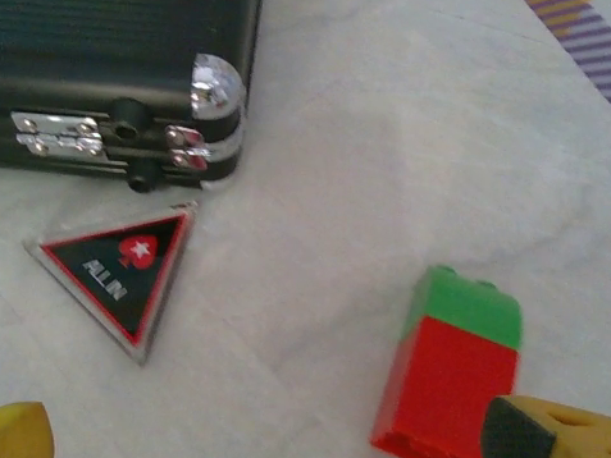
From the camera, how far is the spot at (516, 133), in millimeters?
262 millimeters
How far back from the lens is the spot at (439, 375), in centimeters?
15.9 centimeters
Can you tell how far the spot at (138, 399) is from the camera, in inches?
6.7 inches
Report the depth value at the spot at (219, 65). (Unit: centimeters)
16.9 centimeters
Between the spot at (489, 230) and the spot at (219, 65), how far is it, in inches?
5.4 inches
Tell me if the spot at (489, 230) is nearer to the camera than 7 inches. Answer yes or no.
No
